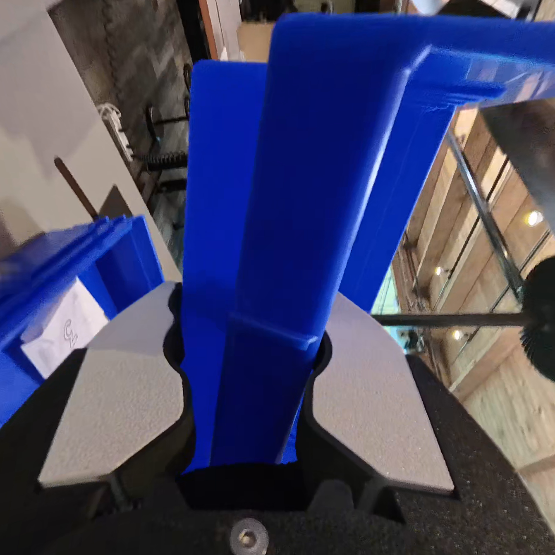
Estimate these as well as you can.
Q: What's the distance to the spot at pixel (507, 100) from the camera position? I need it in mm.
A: 115 mm
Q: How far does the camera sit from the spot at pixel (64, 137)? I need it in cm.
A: 53.0 cm
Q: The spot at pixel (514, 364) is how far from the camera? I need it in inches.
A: 162.3 in
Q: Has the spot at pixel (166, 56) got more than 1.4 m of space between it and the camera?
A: yes
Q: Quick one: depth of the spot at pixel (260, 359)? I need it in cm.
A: 9.4 cm
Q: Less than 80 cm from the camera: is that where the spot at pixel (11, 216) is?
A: yes
